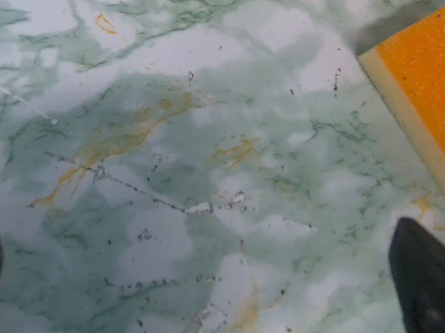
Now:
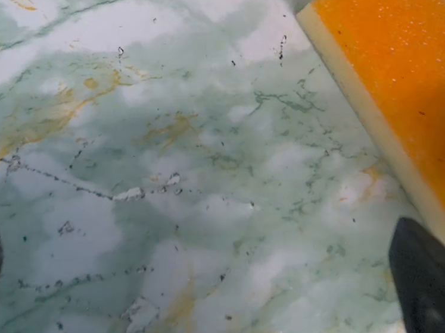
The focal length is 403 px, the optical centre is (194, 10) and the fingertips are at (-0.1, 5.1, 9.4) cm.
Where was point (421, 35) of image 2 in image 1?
out of view
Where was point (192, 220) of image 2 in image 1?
[255, 236]
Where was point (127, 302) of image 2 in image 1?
[198, 308]
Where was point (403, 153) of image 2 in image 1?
out of view
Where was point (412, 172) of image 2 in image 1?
out of view
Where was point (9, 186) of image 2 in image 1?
[96, 193]
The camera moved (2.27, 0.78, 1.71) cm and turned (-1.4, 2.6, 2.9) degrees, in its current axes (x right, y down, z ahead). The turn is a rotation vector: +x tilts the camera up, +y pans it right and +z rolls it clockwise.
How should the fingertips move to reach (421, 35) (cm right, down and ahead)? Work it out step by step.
Same point in image 1: out of view, so can't triangulate
Estimated depth ≈ 18.5 cm
Right of the camera = (x - centre x) × depth / focal length = (421 - 194) × 18.5 / 403 = 10.4 cm
Down from the camera = (y - centre y) × depth / focal length = (35 - 10) × 18.5 / 403 = 1.1 cm
Offset = (right, down, depth) - fingertips = (10.4, 1.1, 18.5) - (-0.1, 5.1, 9.4) = (10.5, -4.0, 9.1) cm
Between the fingers? no
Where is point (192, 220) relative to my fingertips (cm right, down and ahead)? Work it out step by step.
Same point in image 1: (255, 236)
Lens distortion: small
With the camera's turn undone = (255, 236) rotated by (1.4, -2.6, -2.9) degrees = (247, 219)
Shift in x = 247 - 192 = 55 px
Pixels from centre = 247 - 194 = 53 px
Depth = (focal length × move right - pixels from centre × move ahead) / shift = (403 × 2.27 - 53 × 1.71) / 55 = (914.81 - 90.63) / 55 = 824.18 / 55 = 15.0 cm
Right of the camera ≈ -0.1 cm
Down from the camera ≈ 7.3 cm
Offset = (right, down, depth) - fingertips = (-0.1, 7.3, 15.0) - (-0.1, 5.1, 9.4) = (0.0, 2.2, 5.6) cm
Between the fingers? no
